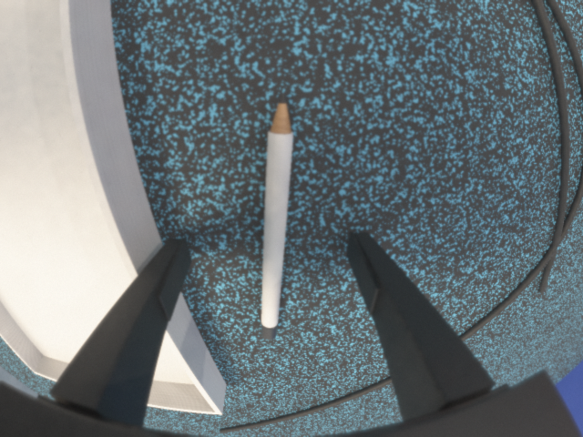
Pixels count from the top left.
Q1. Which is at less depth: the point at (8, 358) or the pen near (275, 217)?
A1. pen near (275, 217)

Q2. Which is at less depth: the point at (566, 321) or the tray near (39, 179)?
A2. tray near (39, 179)

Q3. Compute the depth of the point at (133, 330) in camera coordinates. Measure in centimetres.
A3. 5.6

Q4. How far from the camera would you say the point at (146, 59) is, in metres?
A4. 0.072

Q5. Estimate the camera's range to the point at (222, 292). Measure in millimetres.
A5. 120

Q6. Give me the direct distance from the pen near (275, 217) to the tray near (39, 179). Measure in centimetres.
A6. 11.0

